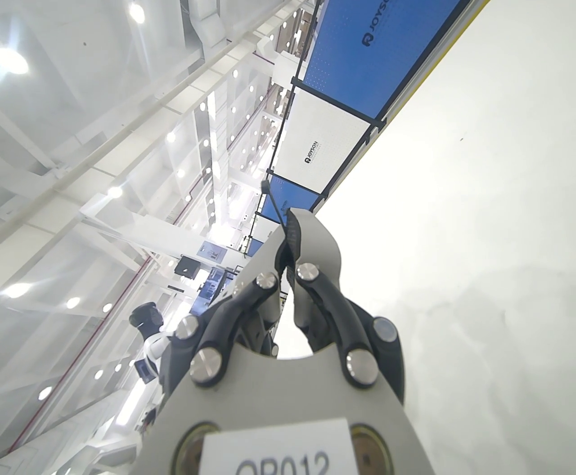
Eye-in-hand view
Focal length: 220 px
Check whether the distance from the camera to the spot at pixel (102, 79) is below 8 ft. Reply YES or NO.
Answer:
NO.
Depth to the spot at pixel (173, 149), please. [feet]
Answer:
19.1 ft.
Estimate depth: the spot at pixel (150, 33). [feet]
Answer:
15.1 ft.
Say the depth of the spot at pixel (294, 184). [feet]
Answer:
10.5 ft.
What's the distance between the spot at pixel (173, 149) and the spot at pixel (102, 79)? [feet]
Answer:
6.4 ft.
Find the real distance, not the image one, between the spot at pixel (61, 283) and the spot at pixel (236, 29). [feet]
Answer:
28.0 ft.
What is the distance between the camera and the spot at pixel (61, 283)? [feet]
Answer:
14.4 ft.
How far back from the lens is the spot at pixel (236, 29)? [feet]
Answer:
21.1 ft.
